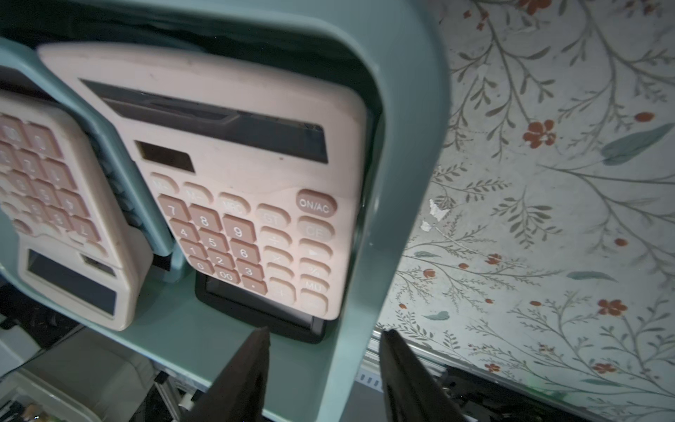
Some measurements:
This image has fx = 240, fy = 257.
<question>Could you tell me the side and height adjustment to line the gripper up with the calculator @ [244, 138]? (in mm) Answer in a sentence.</question>
<answer>The end effector points straight at the calculator @ [244, 138] after shifting 31 mm left and 70 mm up.</answer>
